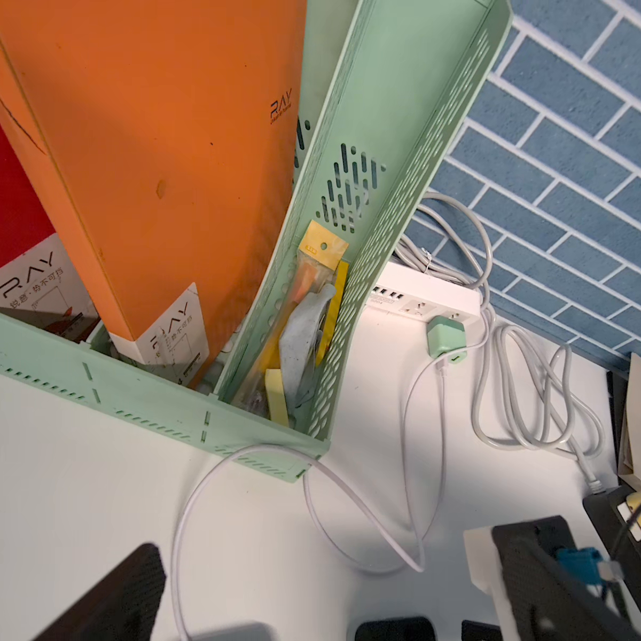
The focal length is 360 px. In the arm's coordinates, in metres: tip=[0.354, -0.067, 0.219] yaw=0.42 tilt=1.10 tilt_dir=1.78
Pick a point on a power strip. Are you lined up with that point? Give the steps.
Power strip: pixel (411, 295)
Where the gripper would land if lowered straight down: (221, 580)
Gap right in the picture ≈ 0.164 m
Gap up in the picture ≈ 0.263 m
Picture right, in the arm's axes = (cos(yaw), sin(yaw)) = (cos(0.42), sin(0.42)) = (0.913, 0.408)
Picture up, in the arm's axes = (-sin(yaw), cos(yaw)) = (-0.408, 0.913)
Move = gap right × picture right + gap up × picture up = 0.164 × (0.913, 0.408) + 0.263 × (-0.408, 0.913) = (0.042, 0.307) m
Goal = tip + move = (0.354, -0.067) + (0.042, 0.307) = (0.396, 0.240) m
Length of the move = √(0.042² + 0.307²) = 0.310 m
Lined up (within 0.02 m)? 0.310 ≥ 0.02, so no
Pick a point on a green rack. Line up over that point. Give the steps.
Green rack: pixel (422, 47)
Where the gripper would land if lowered straight down: (221, 580)
Gap right in the picture ≈ 0.067 m
Gap up in the picture ≈ 0.326 m
Picture right, in the arm's axes = (cos(yaw), sin(yaw)) = (cos(0.42), sin(0.42)) = (0.913, 0.408)
Picture up, in the arm's axes = (-sin(yaw), cos(yaw)) = (-0.408, 0.913)
Move = gap right × picture right + gap up × picture up = 0.067 × (0.913, 0.408) + 0.326 × (-0.408, 0.913) = (-0.072, 0.325) m
Goal = tip + move = (0.354, -0.067) + (-0.072, 0.325) = (0.282, 0.258) m
Length of the move = √((-0.072)² + 0.325²) = 0.333 m
Lined up to begin with (within 0.02 m)? 0.333 ≥ 0.02, so no
